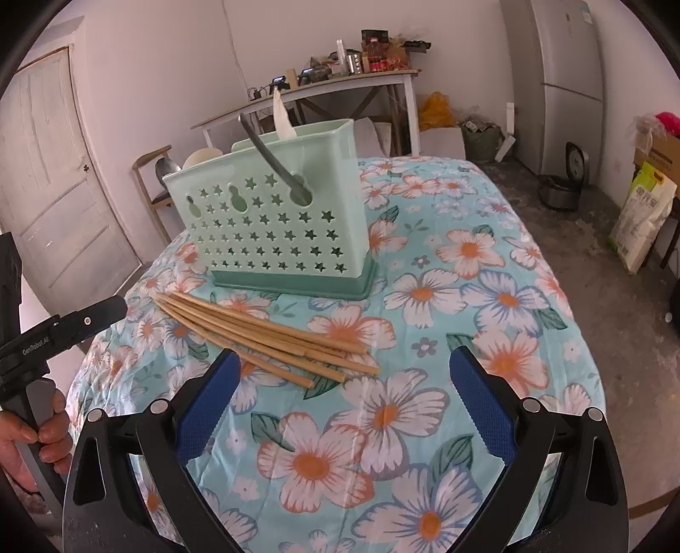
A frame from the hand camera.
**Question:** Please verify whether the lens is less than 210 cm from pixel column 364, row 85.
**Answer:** Yes

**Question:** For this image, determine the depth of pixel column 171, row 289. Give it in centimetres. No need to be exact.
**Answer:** The camera is 27 cm from pixel column 171, row 289.

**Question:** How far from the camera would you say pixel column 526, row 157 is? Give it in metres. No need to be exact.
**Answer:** The depth is 1.51 m.

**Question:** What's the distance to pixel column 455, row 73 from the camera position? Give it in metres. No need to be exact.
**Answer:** About 1.47 m.

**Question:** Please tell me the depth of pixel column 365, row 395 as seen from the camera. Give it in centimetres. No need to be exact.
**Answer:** About 15 cm from the camera.

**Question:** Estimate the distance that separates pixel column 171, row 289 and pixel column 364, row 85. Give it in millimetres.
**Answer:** 1055 mm or so.

